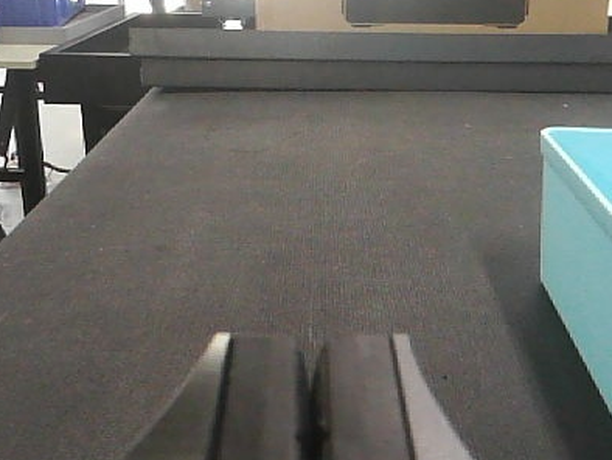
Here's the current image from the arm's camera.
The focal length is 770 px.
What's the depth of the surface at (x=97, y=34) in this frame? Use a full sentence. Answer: The camera depth at the surface at (x=97, y=34) is 167.6cm.
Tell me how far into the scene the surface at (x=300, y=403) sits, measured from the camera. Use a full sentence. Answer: The camera depth at the surface at (x=300, y=403) is 9.6cm.
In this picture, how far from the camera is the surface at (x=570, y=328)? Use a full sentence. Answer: From the lens, the surface at (x=570, y=328) is about 45.2cm away.
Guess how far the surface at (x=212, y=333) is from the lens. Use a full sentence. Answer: The estimated depth of the surface at (x=212, y=333) from the camera is 46.1cm.
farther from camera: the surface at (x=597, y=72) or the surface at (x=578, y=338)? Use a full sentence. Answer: From the camera's viewpoint, the farther of the surface at (x=597, y=72) and the surface at (x=578, y=338) is the surface at (x=597, y=72).
